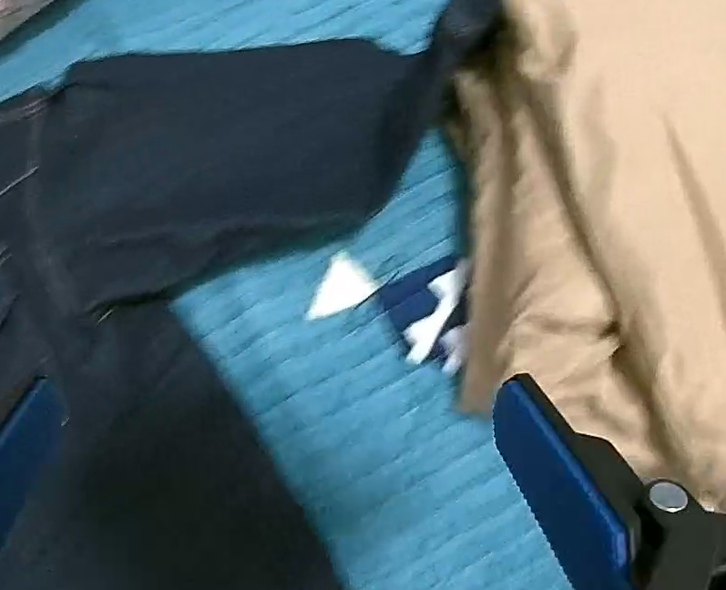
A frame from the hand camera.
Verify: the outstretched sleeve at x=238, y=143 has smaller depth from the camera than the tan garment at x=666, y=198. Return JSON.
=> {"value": false}
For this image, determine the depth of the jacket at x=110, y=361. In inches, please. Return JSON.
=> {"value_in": 11.4}
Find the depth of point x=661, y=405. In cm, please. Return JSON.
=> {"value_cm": 21.2}
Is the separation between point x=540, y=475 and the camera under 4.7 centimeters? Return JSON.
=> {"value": false}
